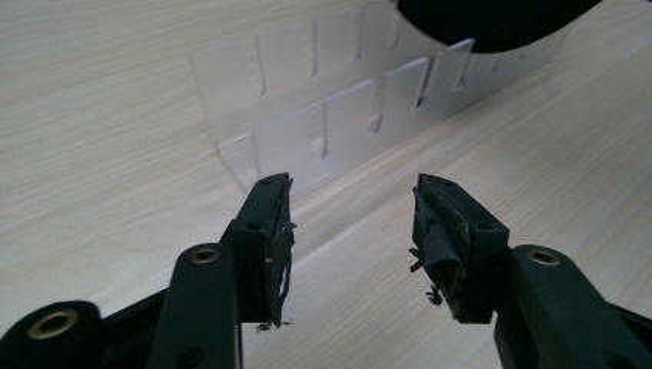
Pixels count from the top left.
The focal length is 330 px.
**how far between point [94, 334] and point [33, 128]
In millimetres, please. A rough figure will do.**
The distance is about 243 millimeters.

**For this image, determine the depth of point [33, 128]. In millimetres, please. A rough figure will do.**
226 millimeters or so.

**farther from camera: point [117, 22] or point [448, 320]?**
Point [117, 22] is deeper.

